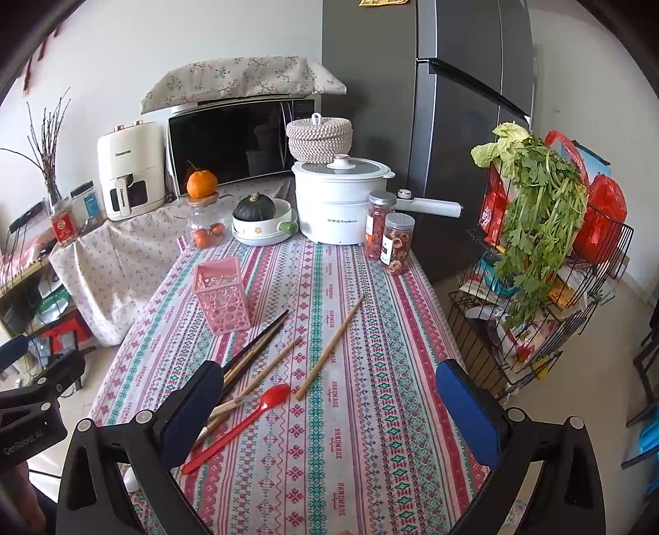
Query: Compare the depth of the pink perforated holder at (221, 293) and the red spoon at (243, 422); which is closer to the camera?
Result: red spoon
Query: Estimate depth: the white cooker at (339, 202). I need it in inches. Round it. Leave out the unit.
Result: 20
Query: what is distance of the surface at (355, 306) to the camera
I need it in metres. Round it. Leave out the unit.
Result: 0.45
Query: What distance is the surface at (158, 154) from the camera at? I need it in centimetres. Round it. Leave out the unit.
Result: 57
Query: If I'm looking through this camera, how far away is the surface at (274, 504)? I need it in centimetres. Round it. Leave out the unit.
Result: 19
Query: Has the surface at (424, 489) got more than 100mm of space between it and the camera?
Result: yes
